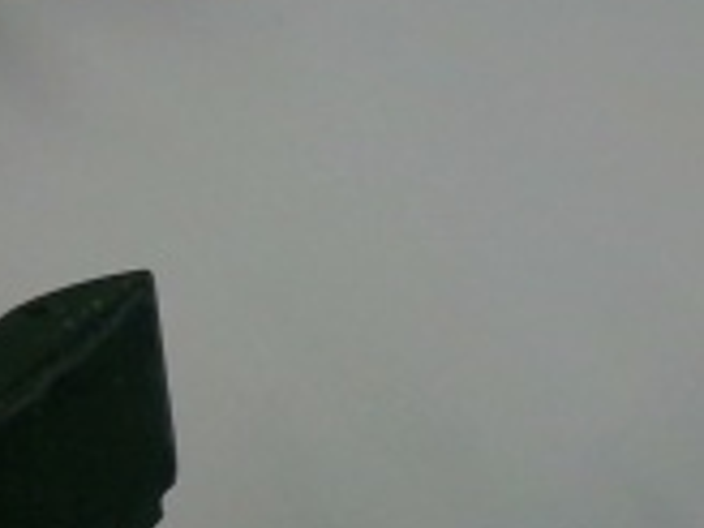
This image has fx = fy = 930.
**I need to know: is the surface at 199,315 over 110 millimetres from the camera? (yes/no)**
yes

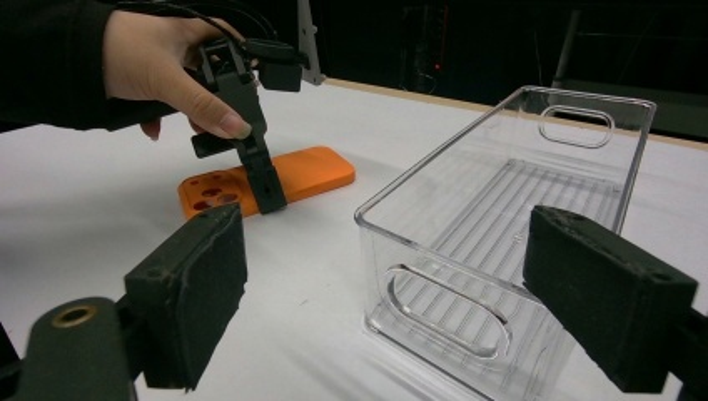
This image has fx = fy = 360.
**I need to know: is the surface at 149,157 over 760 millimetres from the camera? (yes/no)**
no

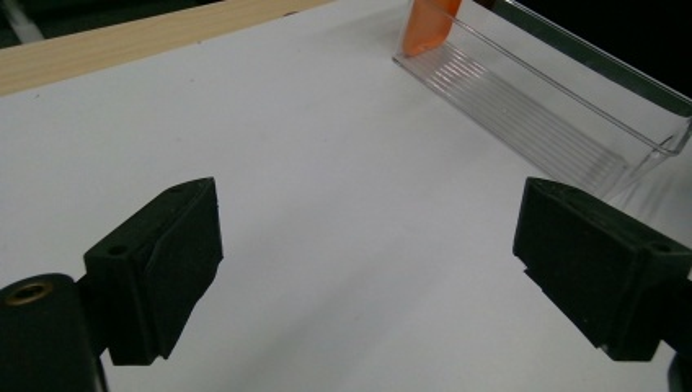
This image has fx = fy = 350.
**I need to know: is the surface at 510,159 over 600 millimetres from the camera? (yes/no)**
no

